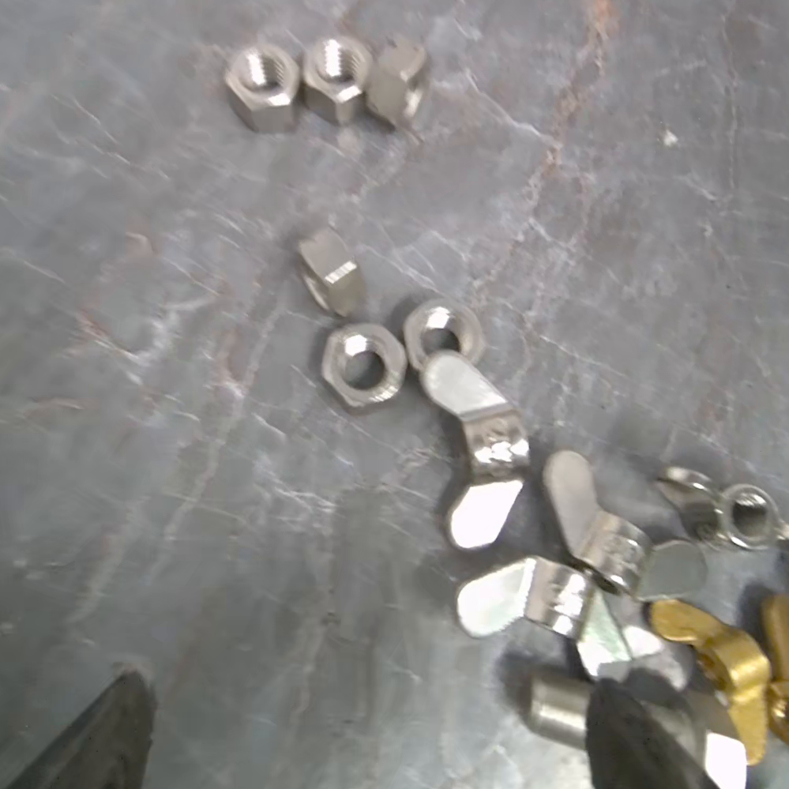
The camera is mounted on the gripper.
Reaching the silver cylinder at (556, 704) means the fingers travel 0.049 m to the right, 0.039 m down and 0.025 m forward.
